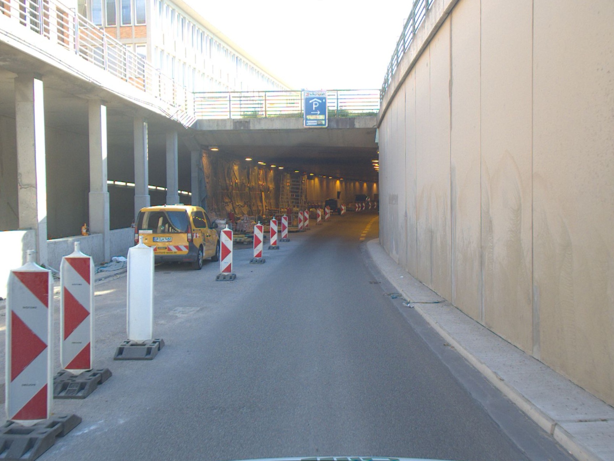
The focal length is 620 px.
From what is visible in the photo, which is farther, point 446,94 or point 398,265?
point 398,265

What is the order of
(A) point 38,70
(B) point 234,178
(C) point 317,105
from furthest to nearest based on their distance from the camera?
(B) point 234,178 → (C) point 317,105 → (A) point 38,70

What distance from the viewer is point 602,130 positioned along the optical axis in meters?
5.03

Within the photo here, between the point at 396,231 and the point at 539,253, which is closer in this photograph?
the point at 539,253

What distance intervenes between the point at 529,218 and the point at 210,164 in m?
27.4

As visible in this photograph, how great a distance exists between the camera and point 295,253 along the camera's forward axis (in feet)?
77.5

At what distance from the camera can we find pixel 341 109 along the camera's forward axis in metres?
31.4

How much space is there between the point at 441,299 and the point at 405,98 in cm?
699

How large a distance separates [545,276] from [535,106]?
1.71 metres

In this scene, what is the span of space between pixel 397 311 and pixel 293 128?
1902 centimetres

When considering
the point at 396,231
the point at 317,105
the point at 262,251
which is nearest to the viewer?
the point at 396,231

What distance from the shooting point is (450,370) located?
258 inches

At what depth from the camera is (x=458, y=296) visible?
1038cm

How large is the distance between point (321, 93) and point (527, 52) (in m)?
21.7

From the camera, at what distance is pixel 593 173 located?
520cm

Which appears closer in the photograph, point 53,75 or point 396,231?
point 53,75

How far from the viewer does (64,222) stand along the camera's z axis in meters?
26.7

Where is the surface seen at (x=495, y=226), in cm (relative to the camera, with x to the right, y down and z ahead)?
(246, -5, 803)

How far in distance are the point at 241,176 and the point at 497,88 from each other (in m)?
34.1

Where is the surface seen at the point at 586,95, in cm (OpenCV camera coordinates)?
(242, -111, 532)

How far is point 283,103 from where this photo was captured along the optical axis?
3424 centimetres

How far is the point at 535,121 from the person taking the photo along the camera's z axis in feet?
21.5

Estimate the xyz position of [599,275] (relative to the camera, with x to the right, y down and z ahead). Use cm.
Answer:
(245, 36, 514)
